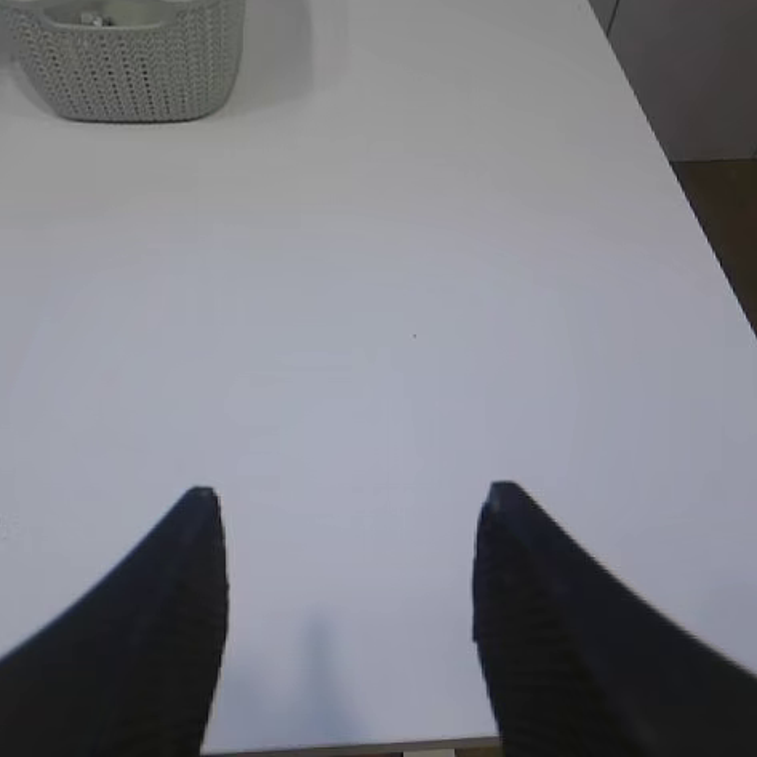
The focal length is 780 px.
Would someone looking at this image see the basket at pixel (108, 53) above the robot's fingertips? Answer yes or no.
yes
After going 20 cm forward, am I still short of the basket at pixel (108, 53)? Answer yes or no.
yes
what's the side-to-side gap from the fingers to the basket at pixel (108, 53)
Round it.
left: 14 cm
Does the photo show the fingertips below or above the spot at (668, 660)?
above
